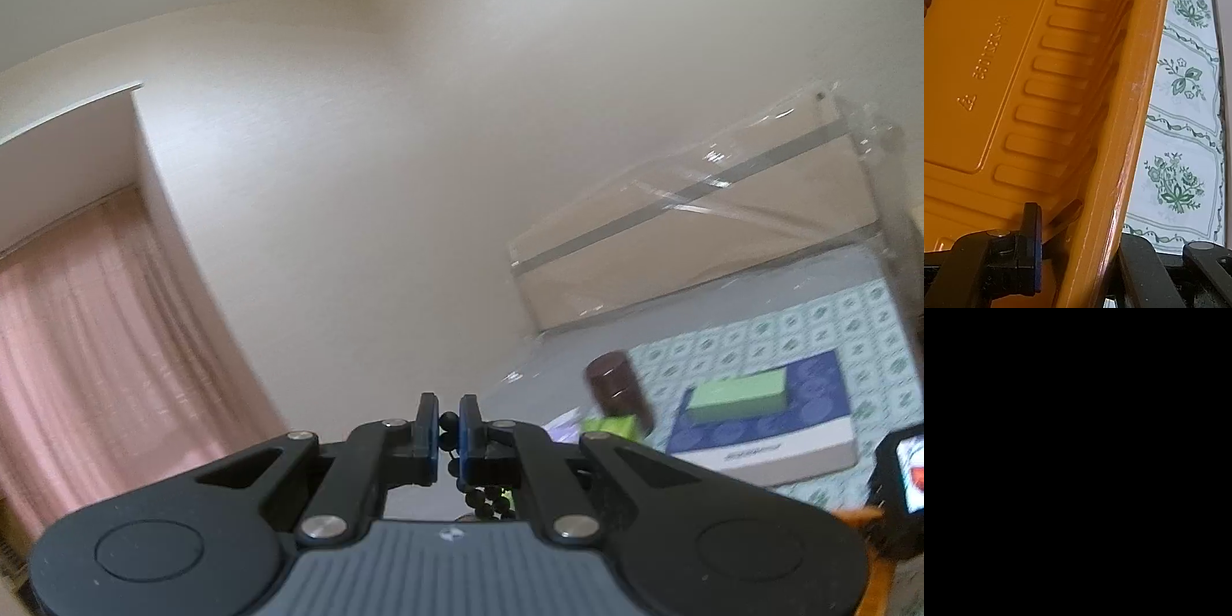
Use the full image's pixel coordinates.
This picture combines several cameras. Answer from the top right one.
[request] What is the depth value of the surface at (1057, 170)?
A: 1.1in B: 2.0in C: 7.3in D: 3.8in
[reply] C
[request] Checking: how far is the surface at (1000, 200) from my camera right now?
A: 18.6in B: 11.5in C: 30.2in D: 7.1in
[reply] D
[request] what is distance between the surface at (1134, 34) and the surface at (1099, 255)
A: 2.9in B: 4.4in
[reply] A
